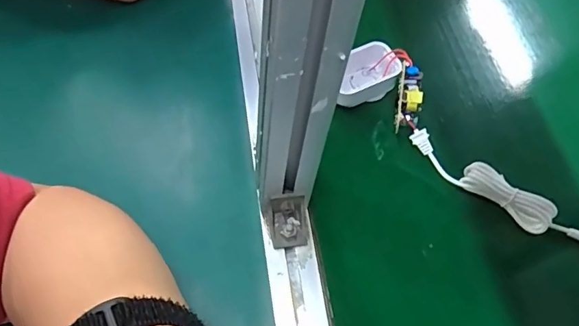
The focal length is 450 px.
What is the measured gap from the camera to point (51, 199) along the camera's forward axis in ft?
0.86

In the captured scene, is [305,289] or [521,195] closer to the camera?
[305,289]

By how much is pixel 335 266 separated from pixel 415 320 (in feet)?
0.28

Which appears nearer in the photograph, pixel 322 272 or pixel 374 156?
pixel 322 272

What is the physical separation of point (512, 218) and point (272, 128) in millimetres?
244

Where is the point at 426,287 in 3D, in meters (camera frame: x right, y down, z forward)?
(0.116, 0.107, 0.384)

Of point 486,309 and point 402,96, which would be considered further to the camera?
point 402,96

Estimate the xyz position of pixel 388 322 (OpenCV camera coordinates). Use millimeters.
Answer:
(86, 139, 386)

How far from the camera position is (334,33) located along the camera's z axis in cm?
22.5

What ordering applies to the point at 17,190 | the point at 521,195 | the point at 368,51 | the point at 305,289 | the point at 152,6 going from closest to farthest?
the point at 17,190 < the point at 305,289 < the point at 521,195 < the point at 368,51 < the point at 152,6

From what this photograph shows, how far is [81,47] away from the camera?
507 mm

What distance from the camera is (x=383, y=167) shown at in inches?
15.83

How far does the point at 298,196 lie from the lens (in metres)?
0.35

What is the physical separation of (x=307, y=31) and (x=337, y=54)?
0.078 ft

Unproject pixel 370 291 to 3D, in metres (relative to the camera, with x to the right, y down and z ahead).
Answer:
(0.070, 0.111, 0.385)

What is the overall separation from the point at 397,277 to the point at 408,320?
0.04m

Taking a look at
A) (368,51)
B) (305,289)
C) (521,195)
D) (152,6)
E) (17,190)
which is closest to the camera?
(17,190)

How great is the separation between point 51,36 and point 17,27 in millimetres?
36

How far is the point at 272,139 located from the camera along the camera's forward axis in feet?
0.97

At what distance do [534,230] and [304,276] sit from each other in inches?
8.08

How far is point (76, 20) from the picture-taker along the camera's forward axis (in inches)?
19.76

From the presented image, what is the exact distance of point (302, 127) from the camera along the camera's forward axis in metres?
0.28

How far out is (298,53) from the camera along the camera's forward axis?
230 millimetres
